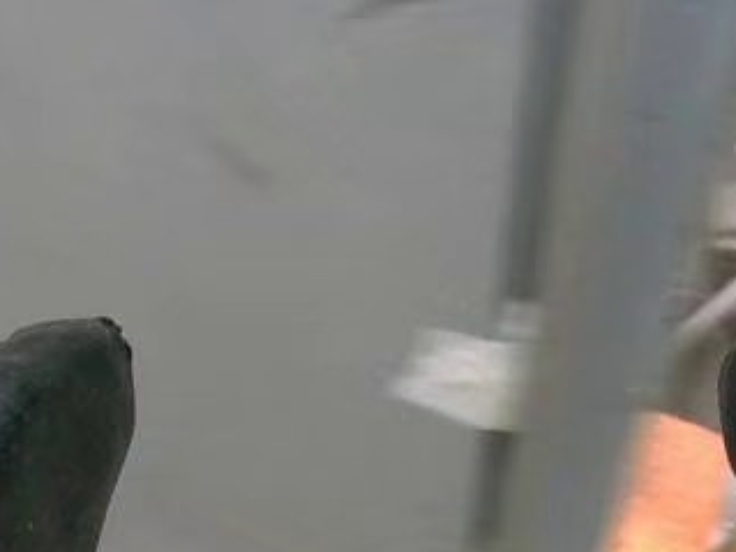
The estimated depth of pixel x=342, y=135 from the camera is 257mm.
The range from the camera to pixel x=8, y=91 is 307mm.
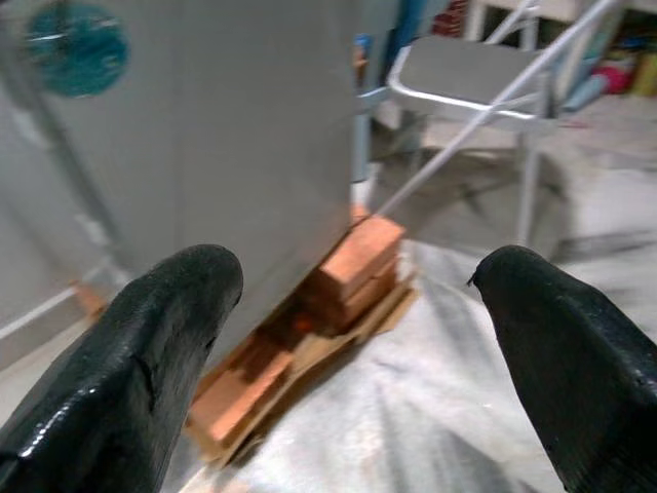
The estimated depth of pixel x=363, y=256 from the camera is 848mm.
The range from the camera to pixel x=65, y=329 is 943mm.
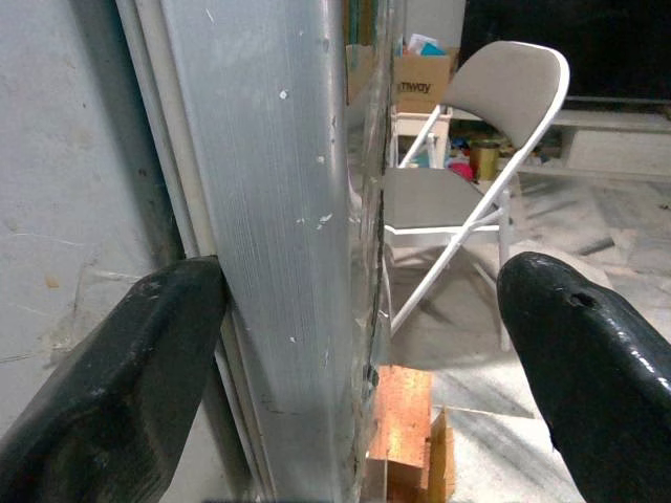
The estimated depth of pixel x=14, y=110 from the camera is 72mm.
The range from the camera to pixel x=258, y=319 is 95mm.
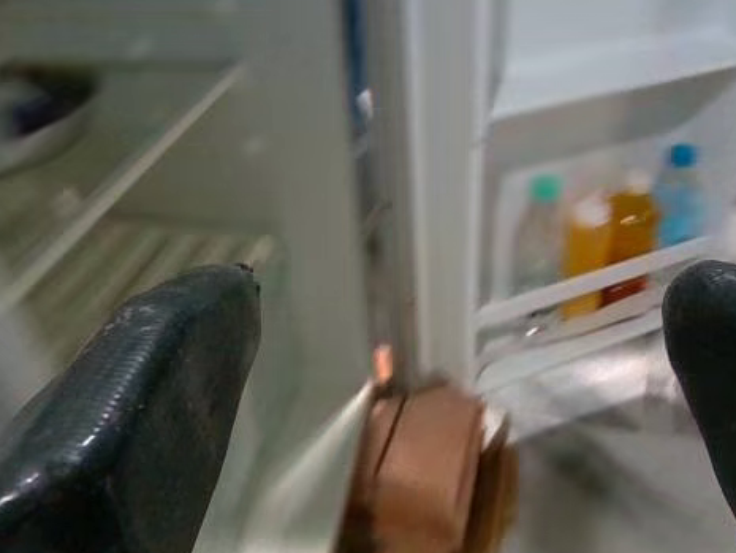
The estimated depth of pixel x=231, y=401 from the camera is 91mm.
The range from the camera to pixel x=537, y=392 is 1034mm.
